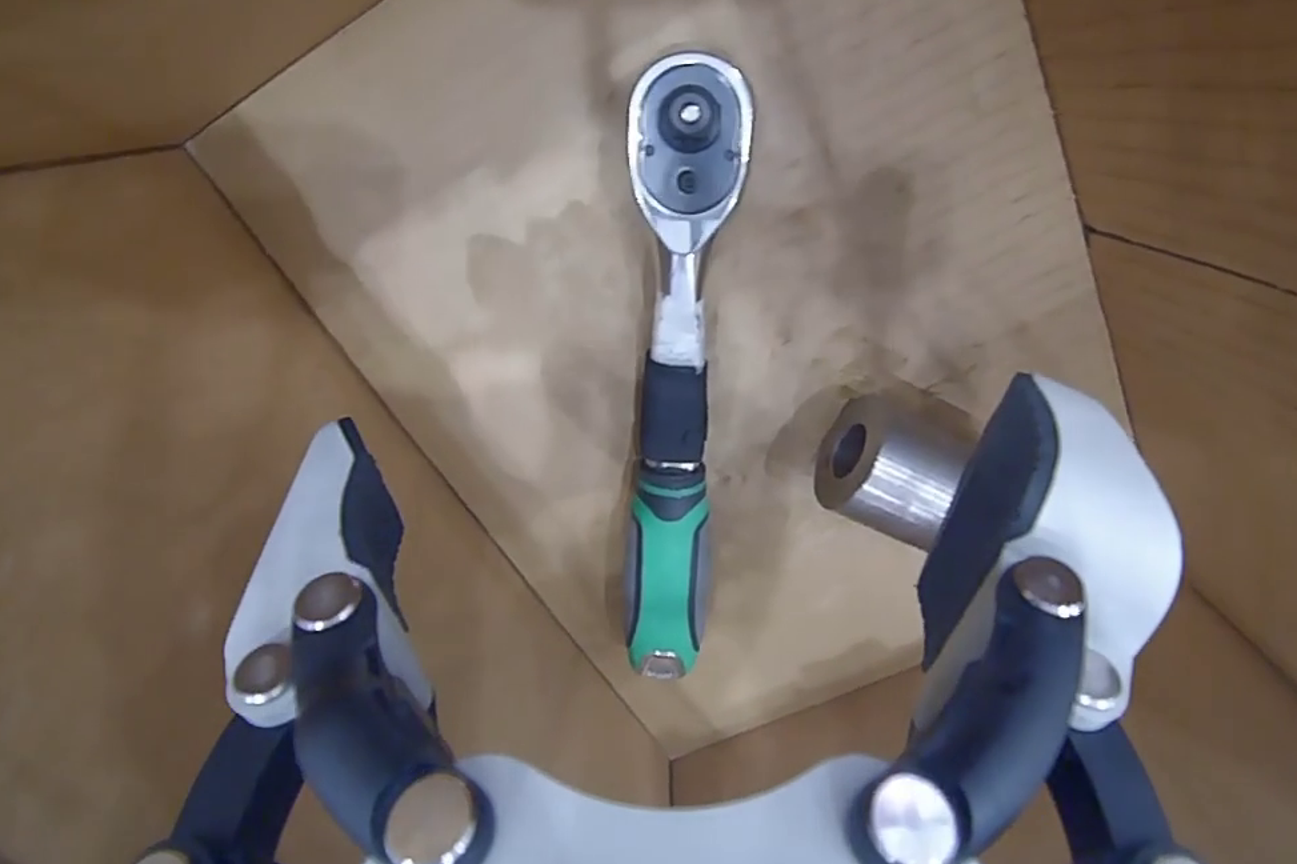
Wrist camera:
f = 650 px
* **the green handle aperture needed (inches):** 1.2
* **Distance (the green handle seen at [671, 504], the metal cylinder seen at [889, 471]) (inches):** 2.9
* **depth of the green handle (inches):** 8.7
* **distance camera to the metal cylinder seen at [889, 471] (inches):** 7.6
